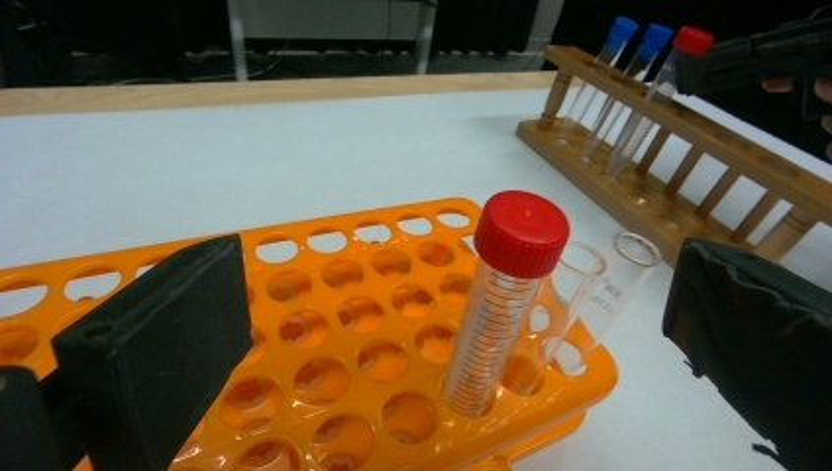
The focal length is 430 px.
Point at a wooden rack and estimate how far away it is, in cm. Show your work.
Location: (642, 201)
Edge pixels: (542, 113), (794, 246)
Span in pixels = √((794 - 542)² + (246 - 113)²) = 285 px
Actual span ≈ 21.4 cm
Distance from the camera = focal length · actual span / span in pixels = 430 · 21.4 / 285 = 32.3 cm
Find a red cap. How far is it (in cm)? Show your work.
Location: (520, 236)
Edge pixels: (482, 217), (559, 250)
Span in pixels = √((559 - 482)² + (250 - 217)²) = 84 px
Actual span ≈ 1.8 cm
Distance from the camera = focal length · actual span / span in pixels = 430 · 1.8 / 84 = 9.2 cm
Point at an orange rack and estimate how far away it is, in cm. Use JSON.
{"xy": [328, 405], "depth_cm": 13.6}
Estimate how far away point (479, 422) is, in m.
0.14
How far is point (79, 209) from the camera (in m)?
0.25
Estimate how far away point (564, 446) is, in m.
0.19
